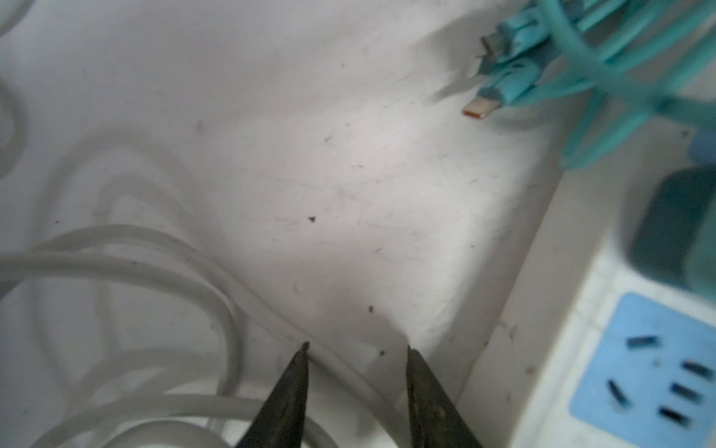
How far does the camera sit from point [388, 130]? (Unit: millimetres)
92 millimetres.
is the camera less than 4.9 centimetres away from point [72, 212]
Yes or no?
No.
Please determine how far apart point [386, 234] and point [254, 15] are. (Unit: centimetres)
9.0 centimetres.
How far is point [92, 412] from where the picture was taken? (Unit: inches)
4.1 inches.
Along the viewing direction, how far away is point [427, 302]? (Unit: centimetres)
9.5 centimetres.
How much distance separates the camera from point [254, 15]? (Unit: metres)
0.094 metres.
